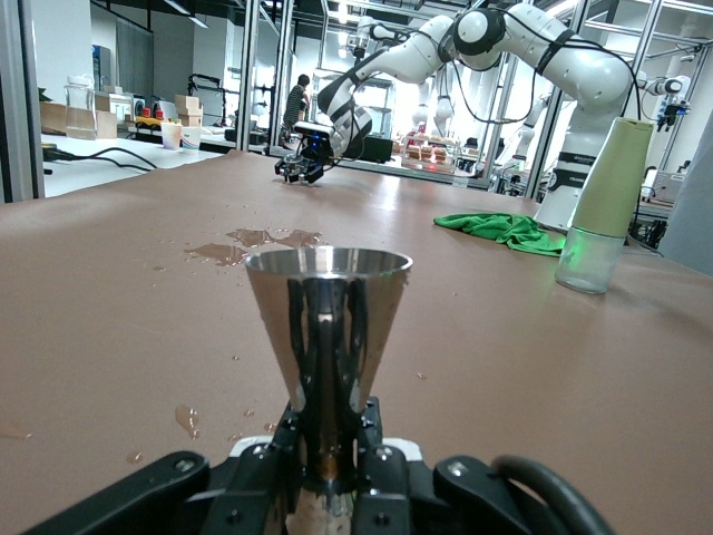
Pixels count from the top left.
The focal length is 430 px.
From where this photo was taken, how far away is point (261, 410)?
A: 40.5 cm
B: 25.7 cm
B
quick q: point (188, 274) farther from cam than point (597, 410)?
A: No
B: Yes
B
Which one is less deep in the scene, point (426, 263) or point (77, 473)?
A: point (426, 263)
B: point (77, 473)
B
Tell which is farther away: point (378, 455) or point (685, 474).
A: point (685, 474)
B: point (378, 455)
A
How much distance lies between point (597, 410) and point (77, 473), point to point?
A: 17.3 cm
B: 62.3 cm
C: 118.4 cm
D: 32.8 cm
D
